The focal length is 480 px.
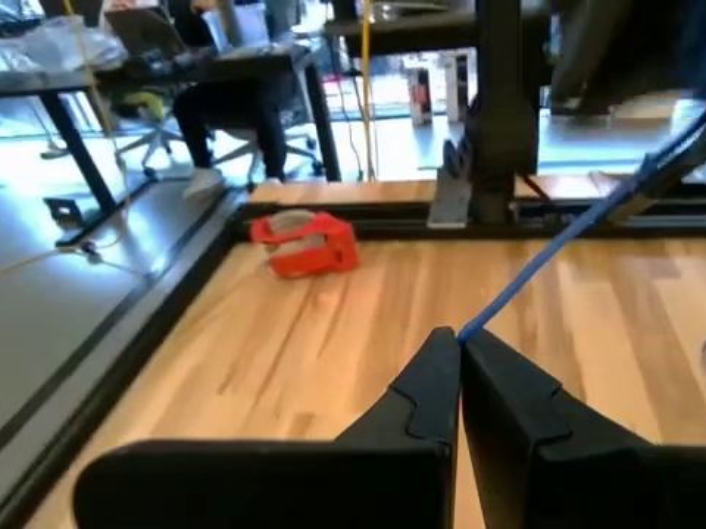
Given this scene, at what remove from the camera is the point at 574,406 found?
0.06m

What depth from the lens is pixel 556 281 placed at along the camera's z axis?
525mm

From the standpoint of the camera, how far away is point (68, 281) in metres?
2.43

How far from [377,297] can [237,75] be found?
163.7cm

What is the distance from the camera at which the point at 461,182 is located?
700 mm

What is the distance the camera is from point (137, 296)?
2.21 meters

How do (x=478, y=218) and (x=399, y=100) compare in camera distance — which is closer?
(x=478, y=218)

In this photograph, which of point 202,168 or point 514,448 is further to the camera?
point 202,168

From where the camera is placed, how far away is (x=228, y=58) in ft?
6.28

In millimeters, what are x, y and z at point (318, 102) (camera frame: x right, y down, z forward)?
(-159, -781, 2325)

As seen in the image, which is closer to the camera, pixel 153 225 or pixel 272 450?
pixel 272 450

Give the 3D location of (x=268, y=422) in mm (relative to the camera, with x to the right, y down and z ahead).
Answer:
(-75, 143, 439)

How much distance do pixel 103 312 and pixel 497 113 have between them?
207.3 cm

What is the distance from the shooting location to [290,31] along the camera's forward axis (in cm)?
228.4

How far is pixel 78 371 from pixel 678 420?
197.9 centimetres

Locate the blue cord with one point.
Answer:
[592, 221]

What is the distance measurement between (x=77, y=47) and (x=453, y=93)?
2.19m

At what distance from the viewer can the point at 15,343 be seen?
207.0 cm
